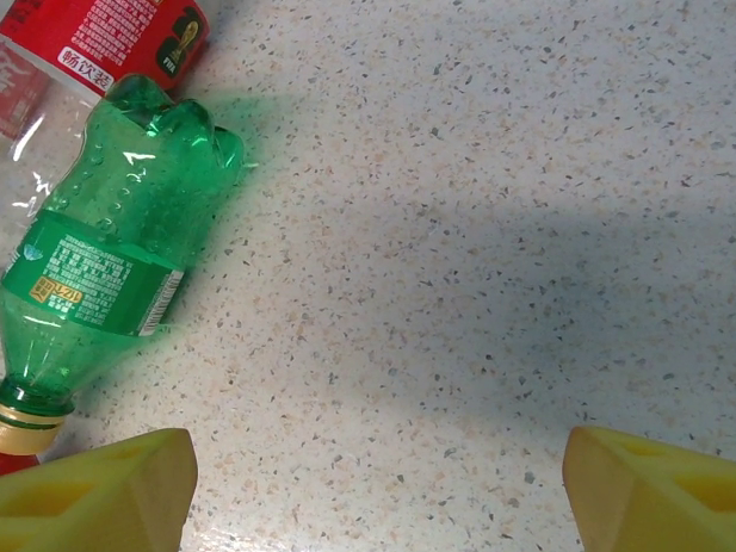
Q1. What's the z-distance of the spot at (363, 355) from the camera?
A1. The depth is 19.1cm.

Q2. how far between the green bottle at pixel (96, 256) and the spot at (285, 290)
A2. Close to 7.5cm.

Q3. Depth to the spot at (616, 473), please.
A3. It's 7.5cm away.

Q4. How much farther than the green bottle at pixel (96, 256) is the spot at (137, 404) from the camera?
A4. Close to 4.2cm.

Q5. Could you check which is nearer to the camera, the spot at (69, 504) or the spot at (338, 420)?
A5. I'd say the spot at (69, 504).

Q6. What's the depth of the spot at (332, 392) in this frame?
A6. Roughly 19.1cm.

Q7. In this picture, how far from the camera is the spot at (285, 290)?
A7. It's roughly 20.9cm from the lens.

Q8. For the log: distance between the spot at (69, 504) and the spot at (338, 420)?
A8. Looks like 12.5cm.

